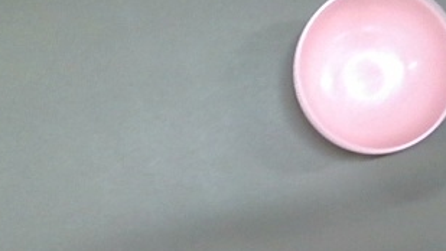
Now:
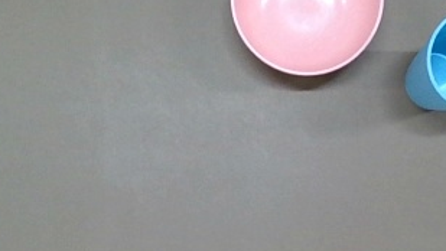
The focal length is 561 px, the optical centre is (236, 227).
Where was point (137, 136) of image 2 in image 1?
[212, 238]
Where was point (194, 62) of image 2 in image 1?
[258, 150]
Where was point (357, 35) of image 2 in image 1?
[435, 101]
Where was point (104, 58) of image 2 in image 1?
[162, 163]
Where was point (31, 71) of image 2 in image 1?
[86, 191]
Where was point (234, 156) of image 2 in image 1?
[318, 240]
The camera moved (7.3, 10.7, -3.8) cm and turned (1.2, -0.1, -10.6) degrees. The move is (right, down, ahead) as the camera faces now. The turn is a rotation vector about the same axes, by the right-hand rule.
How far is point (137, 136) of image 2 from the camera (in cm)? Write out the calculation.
In image 1: (212, 238)
Lens distortion: small
With the camera's turn undone = (212, 238) rotated by (-1.2, 0.1, 10.6) degrees = (210, 245)
Parallax in y = 245 - 136 = 109 px
Pixels from centre = 245 - 227 = 18 px
Depth = (focal length * move down - pixels from centre * move ahead) / parallax = (561 * 10.7 - 18 * (-3.8)) / 109 = (6002.7 - (-68.4)) / 109 = 6071.1 / 109 = 55.7 cm
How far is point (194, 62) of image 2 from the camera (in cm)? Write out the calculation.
In image 1: (258, 150)
Lens distortion: small
With the camera's turn undone = (258, 150) rotated by (-1.2, 0.1, 10.6) degrees = (272, 167)
Parallax in y = 167 - 62 = 105 px
Pixels from centre = 167 - 227 = -60 px
Depth = (focal length * move down - pixels from centre * move ahead) / parallax = (561 * 10.7 - (-60) * (-3.8)) / 105 = (6002.7 - 228) / 105 = 5774.7 / 105 = 55.0 cm
